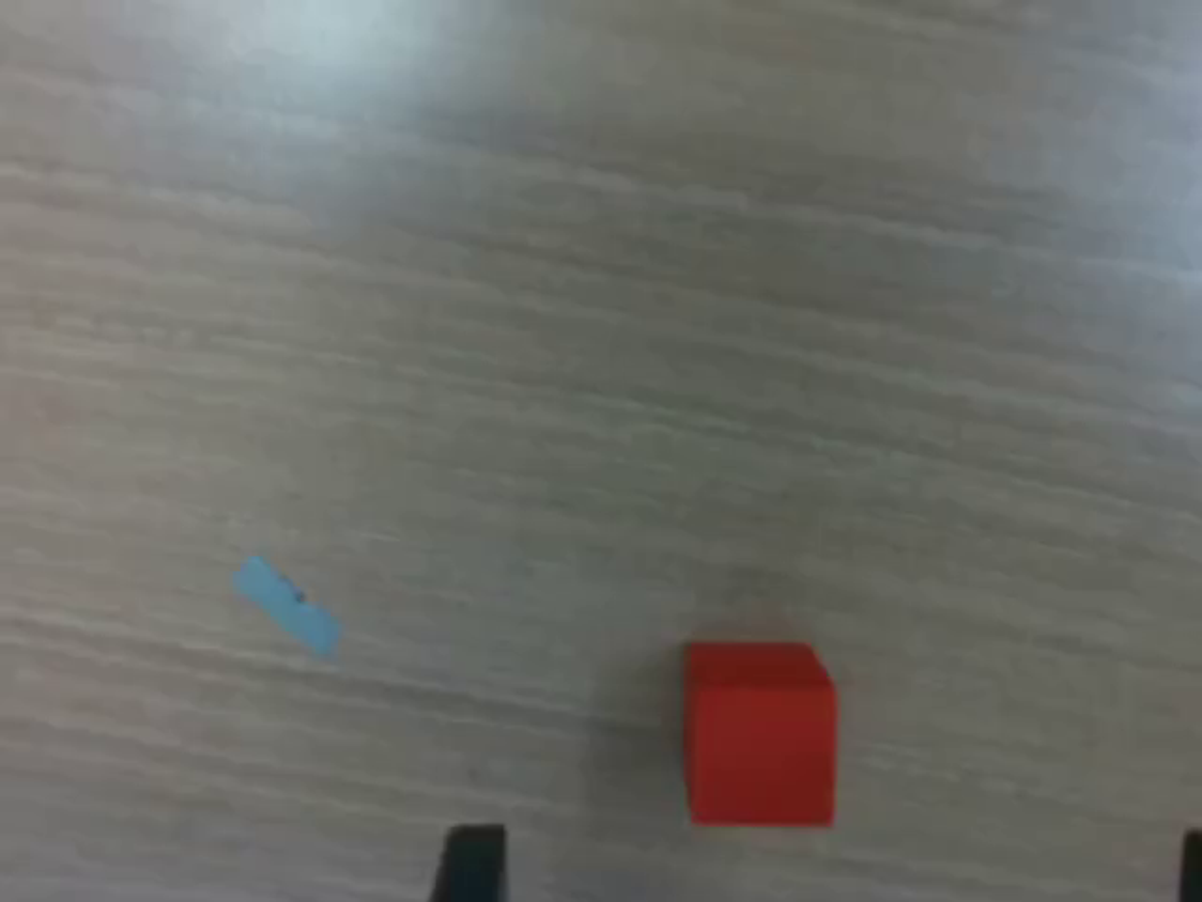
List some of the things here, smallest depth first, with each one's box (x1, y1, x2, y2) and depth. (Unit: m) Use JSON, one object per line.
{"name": "red cube", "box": [686, 643, 838, 827], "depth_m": 0.200}
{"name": "blue tape piece", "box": [235, 556, 340, 656], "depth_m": 0.224}

